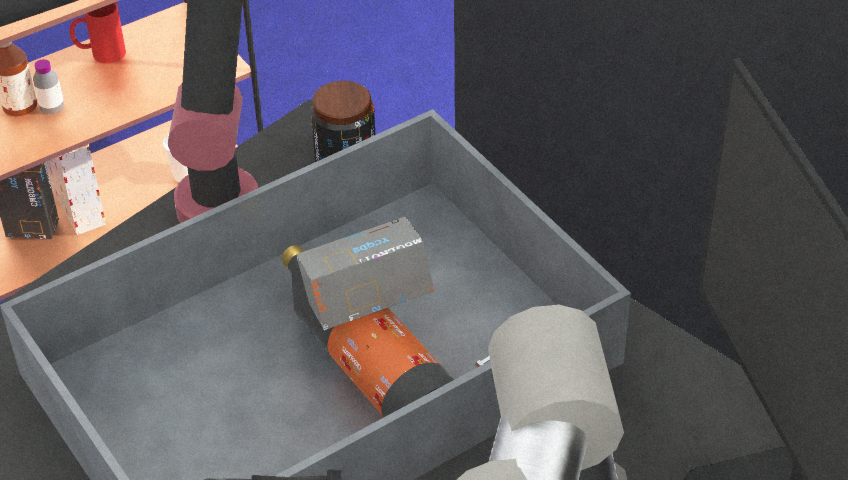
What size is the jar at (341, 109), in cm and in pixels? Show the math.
Physical span ≈ 9.2 cm
Opposite edges: (339, 81), (345, 148)
Span in pixels = √((345 − 339)² + (148 − 81)²) = 67 px
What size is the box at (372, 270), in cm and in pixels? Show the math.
Physical span ≈ 14.2 cm
Opposite edges: (307, 293), (425, 252)
Span in pixels = √((425 − 307)² + (293 − 252)²) = 125 px
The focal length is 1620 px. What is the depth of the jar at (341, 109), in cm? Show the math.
Depth = focal length × physical span / span in pixels = 1620 × 9.2 / 67 = 222.4 cm
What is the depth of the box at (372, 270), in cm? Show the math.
Depth = focal length × physical span / span in pixels = 1620 × 14.2 / 125 = 184.0 cm
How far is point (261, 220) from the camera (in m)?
2.014
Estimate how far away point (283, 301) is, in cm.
201.4
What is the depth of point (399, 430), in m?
1.744
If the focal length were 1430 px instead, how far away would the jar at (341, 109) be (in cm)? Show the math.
Depth = focal length × physical span / span in pixels = 1430 × 9.2 / 67 = 196.4 cm
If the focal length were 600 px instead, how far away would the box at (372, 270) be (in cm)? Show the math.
Depth = focal length × physical span / span in pixels = 600 × 14.2 / 125 = 68.2 cm
